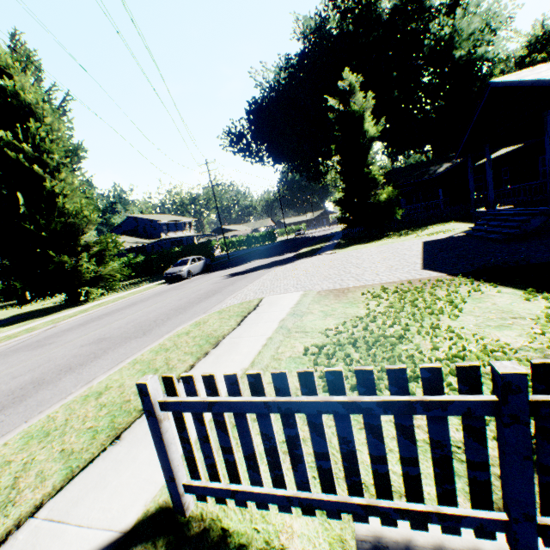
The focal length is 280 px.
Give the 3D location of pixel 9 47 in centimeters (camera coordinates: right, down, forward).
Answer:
(-1774, -1516, 1834)

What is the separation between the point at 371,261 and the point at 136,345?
1025cm

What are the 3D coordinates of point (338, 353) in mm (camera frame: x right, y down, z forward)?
(1065, 1326, 4637)

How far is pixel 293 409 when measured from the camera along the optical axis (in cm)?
194

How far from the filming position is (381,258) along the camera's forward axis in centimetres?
1327

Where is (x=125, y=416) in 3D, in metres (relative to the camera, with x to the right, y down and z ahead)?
(-2.19, 2.06, 4.01)

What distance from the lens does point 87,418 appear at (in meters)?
4.18

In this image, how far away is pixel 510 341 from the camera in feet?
14.1

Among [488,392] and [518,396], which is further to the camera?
[488,392]

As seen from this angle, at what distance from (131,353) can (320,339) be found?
16.1ft

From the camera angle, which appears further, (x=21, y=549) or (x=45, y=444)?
(x=45, y=444)

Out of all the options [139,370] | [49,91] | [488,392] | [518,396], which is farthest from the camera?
[49,91]

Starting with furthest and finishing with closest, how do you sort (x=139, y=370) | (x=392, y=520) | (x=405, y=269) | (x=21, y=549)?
(x=405, y=269) → (x=139, y=370) → (x=21, y=549) → (x=392, y=520)

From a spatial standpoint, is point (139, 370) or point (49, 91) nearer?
point (139, 370)

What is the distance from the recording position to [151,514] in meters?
2.39

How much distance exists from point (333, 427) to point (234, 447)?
1495 millimetres

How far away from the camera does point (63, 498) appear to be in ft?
9.08

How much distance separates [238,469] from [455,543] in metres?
1.56

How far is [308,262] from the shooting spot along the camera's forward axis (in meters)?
16.7

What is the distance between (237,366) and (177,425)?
8.34ft

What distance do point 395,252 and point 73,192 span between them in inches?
854

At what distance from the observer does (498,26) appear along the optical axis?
30.7 m

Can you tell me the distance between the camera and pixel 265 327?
6559 mm
